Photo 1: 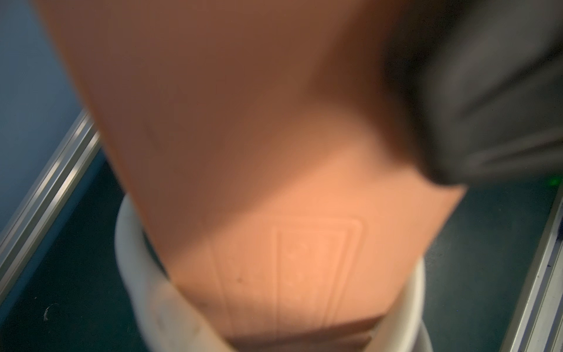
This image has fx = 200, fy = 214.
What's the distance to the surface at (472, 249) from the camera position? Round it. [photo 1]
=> Approx. 30cm.
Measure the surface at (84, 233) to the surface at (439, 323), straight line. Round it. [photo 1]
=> Approx. 60cm.
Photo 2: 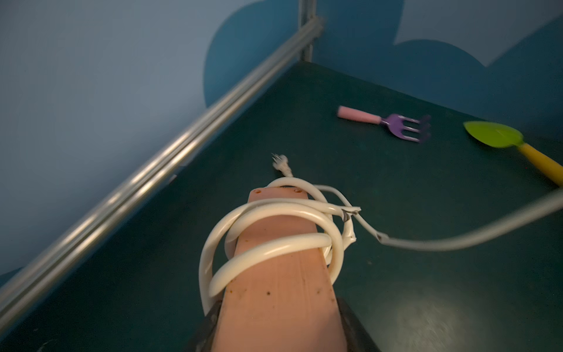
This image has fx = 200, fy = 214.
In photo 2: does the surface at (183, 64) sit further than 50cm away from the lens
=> No.
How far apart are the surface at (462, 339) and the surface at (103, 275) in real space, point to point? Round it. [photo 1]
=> Approx. 58cm.
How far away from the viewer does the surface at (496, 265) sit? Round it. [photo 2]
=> Approx. 32cm.
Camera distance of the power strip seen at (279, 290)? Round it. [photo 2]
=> Approx. 9cm.
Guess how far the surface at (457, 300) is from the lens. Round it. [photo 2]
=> Approx. 30cm.
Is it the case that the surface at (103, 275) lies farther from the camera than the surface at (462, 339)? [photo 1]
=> Yes.
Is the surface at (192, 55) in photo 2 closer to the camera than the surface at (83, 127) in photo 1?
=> No.
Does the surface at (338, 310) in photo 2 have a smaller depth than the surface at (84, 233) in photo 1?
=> Yes.
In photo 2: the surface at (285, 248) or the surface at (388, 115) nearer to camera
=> The surface at (285, 248).
